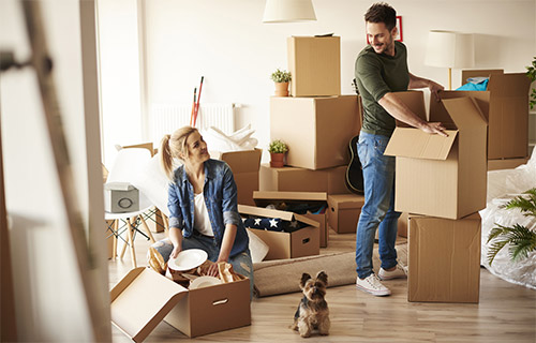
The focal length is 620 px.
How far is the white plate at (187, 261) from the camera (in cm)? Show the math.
Edge pixels: (167, 264), (208, 255)
True span ≈ 19.1 cm
Span in pixels = √((208 − 167)² + (264 − 255)²) = 42 px
Distance from the camera = focal length × true span ÷ span in pixels = 620 × 19.1 ÷ 42 = 282.0 cm
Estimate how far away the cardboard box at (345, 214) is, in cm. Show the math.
Edge pixels: (345, 194), (345, 234)
True span ≈ 28.6 cm
Span in pixels = 234 − 194 = 40 px
Distance from the camera = focal length × true span ÷ span in pixels = 620 × 28.6 ÷ 40 = 443.3 cm
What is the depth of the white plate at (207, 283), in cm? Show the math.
Edge pixels: (188, 288), (222, 281)
True span ≈ 15.1 cm
Span in pixels = √((222 − 188)² + (288 − 281)²) = 35 px
Distance from the camera = focal length × true span ÷ span in pixels = 620 × 15.1 ÷ 35 = 267.5 cm
